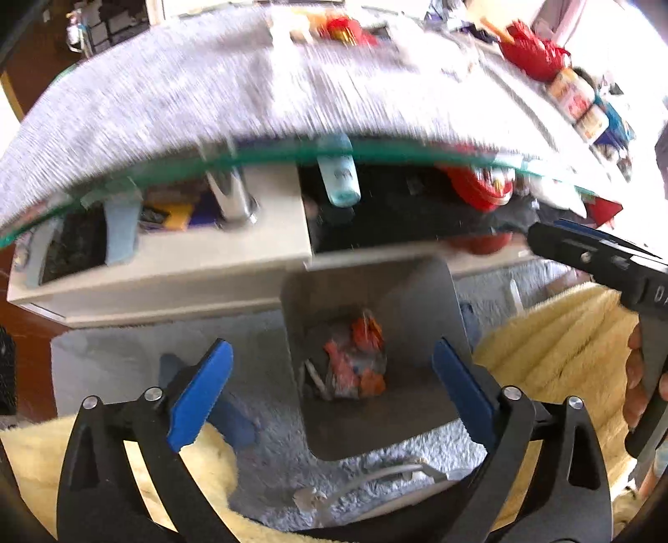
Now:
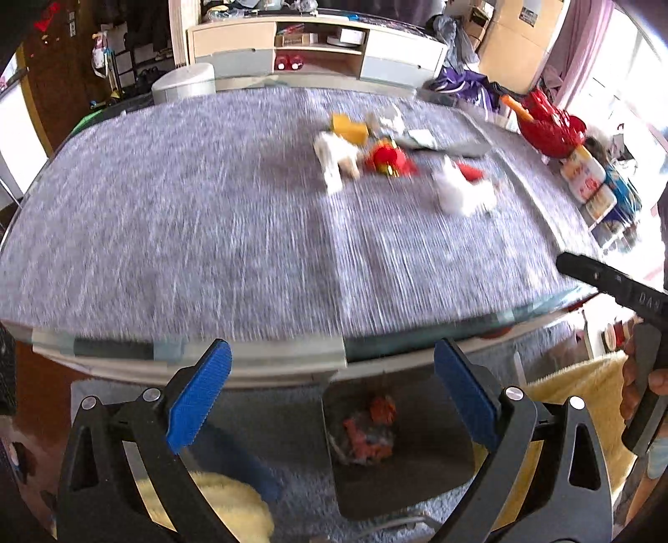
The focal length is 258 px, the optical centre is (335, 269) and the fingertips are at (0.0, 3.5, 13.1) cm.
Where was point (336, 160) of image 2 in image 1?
[287, 28]
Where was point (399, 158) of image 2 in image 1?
[355, 26]
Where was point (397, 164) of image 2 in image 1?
[353, 32]
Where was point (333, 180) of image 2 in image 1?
[280, 34]
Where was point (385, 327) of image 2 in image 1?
[327, 123]
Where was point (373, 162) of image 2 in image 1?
[326, 30]
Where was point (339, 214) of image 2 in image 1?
[285, 58]
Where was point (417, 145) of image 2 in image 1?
[378, 26]
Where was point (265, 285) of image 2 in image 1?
[198, 108]
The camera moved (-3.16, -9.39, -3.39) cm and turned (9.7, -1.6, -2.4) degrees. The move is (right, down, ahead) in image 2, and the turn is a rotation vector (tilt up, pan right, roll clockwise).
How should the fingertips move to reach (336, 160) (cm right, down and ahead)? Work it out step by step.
In image 1: (287, 28)
Lens distortion: too large to triangulate
Depth by eye ≈ 22.2 cm
Right of the camera ≈ 0.1 cm
Down from the camera ≈ -9.9 cm
Offset = (right, down, depth) − fingertips = (0.1, -9.9, 22.2) − (0.0, 3.5, 13.1) = (0.1, -13.4, 9.1) cm
Between the fingers? no
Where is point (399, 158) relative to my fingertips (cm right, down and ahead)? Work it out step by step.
In image 1: (355, 26)
Lens distortion: too large to triangulate
Depth by eye ≈ 23.3 cm
Right of the camera ≈ 6.4 cm
Down from the camera ≈ -10.9 cm
Offset = (right, down, depth) − fingertips = (6.4, -10.9, 23.3) − (0.0, 3.5, 13.1) = (6.4, -14.4, 10.2) cm
Between the fingers? no
